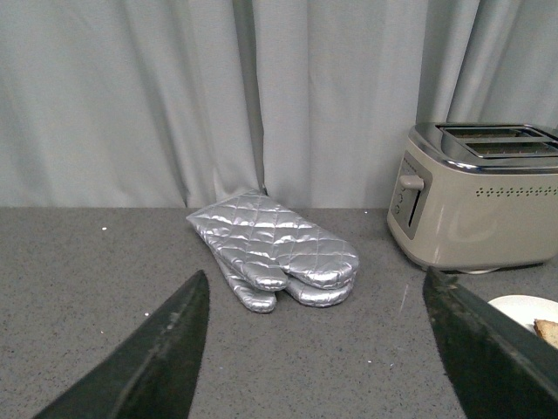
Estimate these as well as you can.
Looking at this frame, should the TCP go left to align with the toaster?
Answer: No.
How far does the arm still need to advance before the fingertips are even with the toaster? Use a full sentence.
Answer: The remaining forward travel before the fingers are even with the toaster is 0.317 m.
